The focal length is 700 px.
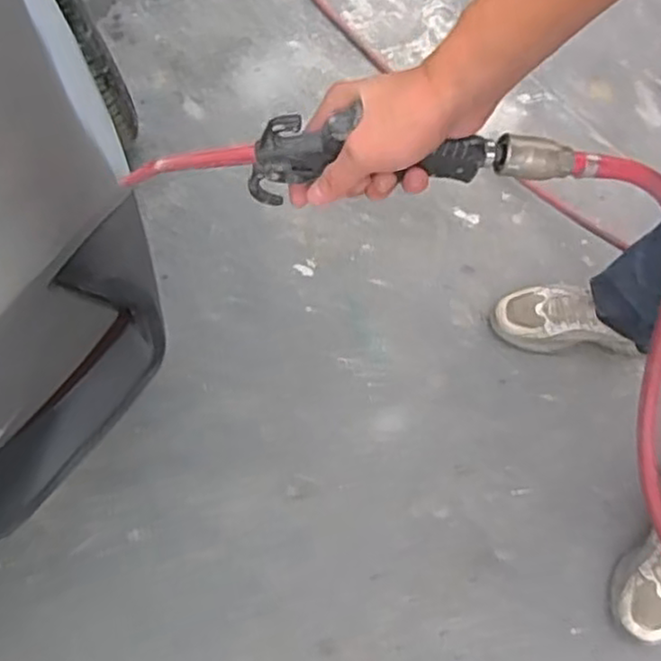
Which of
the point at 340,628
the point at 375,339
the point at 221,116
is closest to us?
the point at 340,628

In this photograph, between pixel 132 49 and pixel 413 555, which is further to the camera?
pixel 132 49

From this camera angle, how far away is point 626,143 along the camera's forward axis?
50.80 inches

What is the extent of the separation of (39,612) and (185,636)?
8.67 inches

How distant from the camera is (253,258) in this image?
123.6cm

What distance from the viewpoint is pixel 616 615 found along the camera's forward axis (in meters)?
0.982

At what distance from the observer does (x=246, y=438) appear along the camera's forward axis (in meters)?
1.112

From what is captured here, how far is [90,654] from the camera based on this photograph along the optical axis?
1020 mm

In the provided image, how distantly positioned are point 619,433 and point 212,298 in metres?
0.697

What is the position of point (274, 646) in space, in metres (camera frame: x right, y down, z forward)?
(-0.081, 0.455, 1.008)

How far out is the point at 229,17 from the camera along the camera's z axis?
1400 millimetres

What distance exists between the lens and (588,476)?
1.059m

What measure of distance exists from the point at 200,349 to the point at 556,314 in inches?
22.84

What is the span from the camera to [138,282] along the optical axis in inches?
22.14

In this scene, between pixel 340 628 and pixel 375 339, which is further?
pixel 375 339

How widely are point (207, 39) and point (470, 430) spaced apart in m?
0.911

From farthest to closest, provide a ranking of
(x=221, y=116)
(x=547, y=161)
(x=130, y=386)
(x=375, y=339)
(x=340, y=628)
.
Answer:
1. (x=221, y=116)
2. (x=375, y=339)
3. (x=340, y=628)
4. (x=130, y=386)
5. (x=547, y=161)

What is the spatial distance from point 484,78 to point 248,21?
1.132 meters

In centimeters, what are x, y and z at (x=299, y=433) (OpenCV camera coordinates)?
(-4.9, 16.3, 110.4)

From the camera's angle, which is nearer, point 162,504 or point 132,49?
point 162,504

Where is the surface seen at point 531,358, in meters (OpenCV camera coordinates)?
(0.326, 0.046, 1.130)

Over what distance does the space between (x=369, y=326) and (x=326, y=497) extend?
29.1cm

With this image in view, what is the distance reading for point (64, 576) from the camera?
104.6 centimetres
